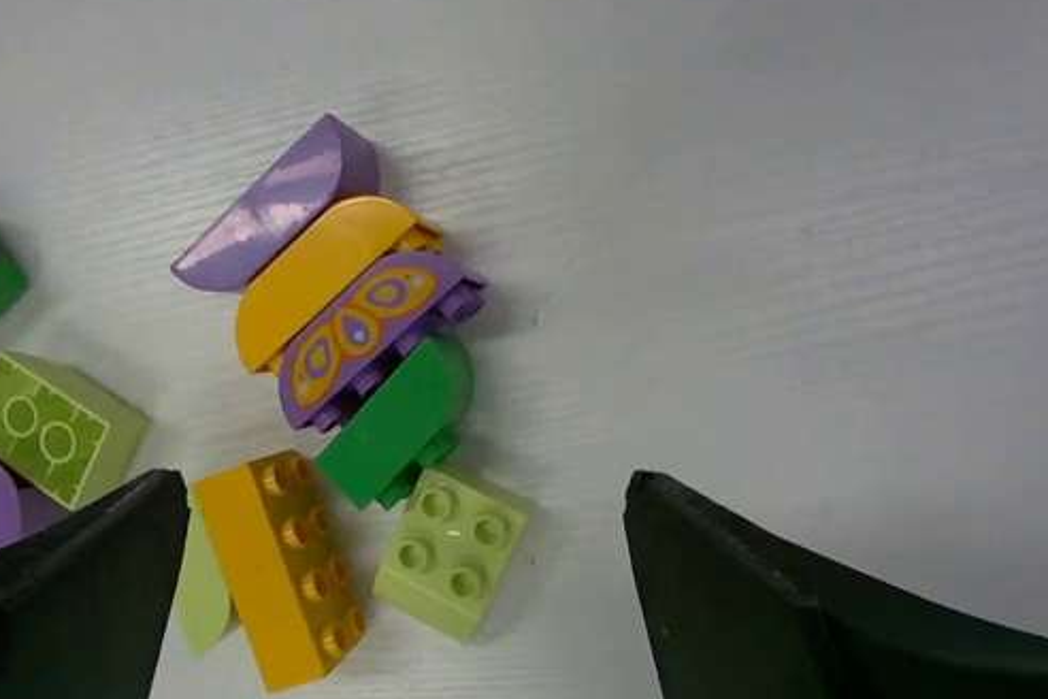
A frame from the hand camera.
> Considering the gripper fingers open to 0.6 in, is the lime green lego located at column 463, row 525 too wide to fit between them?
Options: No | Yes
Yes
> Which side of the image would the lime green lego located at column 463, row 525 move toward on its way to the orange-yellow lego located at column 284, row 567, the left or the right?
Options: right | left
left
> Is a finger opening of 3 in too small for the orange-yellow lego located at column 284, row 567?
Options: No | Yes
No
